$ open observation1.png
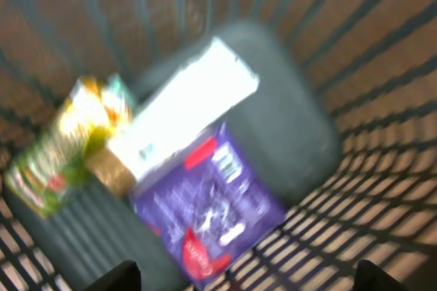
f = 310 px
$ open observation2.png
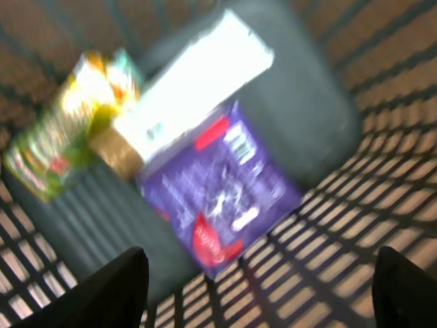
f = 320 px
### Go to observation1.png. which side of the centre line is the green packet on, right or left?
left

